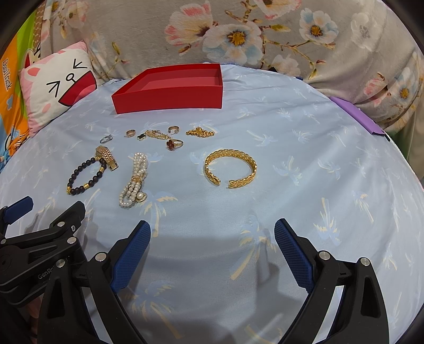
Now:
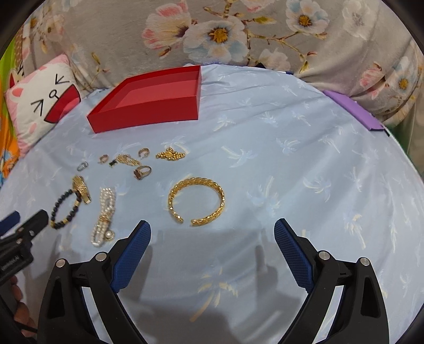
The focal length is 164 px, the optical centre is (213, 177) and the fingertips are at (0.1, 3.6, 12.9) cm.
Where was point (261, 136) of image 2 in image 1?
[279, 126]
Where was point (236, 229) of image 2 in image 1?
[269, 192]
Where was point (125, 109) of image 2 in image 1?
[151, 92]
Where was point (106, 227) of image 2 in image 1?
[139, 188]
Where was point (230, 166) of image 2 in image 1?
[256, 145]
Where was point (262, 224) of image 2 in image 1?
[289, 190]
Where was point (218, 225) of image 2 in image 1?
[252, 188]
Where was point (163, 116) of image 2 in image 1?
[188, 102]
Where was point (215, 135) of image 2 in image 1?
[238, 121]
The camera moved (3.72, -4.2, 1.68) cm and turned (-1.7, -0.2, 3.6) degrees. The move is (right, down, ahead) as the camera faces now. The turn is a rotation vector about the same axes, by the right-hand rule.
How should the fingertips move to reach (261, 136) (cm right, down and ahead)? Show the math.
Same point in image 1: (279, 126)
Lens distortion: too large to triangulate
Estimated depth: about 24.8 cm
Right of the camera: about 7.7 cm
Down from the camera: about -6.5 cm
From the fingertips = (right, down, depth) - fingertips = (7.7, -6.5, 24.8) - (0.1, 3.6, 12.9) = (7.6, -10.1, 11.9) cm
Would closing now pinch that exact spot? no
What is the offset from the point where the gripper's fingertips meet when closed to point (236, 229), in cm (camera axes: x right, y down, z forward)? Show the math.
Same point in image 1: (269, 192)
Lens distortion: small
With the camera's turn undone = (269, 192) rotated by (1.7, 0.2, -3.6) degrees = (270, 184)
Parallax in y = 184 - 229 = -45 px
Pixels from centre = 184 - 177 = 7 px
Depth = (focal length * move down - pixels from centre * move ahead) / parallax = (164 * (-4.2) - 7 * 1.68) / (-45) = (-688.8 - 11.76) / (-45) = -700.56 / (-45) = 15.6 cm
Right of the camera: about 2.3 cm
Down from the camera: about 5.1 cm
From the fingertips = (right, down, depth) - fingertips = (2.3, 5.1, 15.6) - (0.1, 3.6, 12.9) = (2.2, 1.5, 2.7) cm
Would closing now pinch that exact spot? no
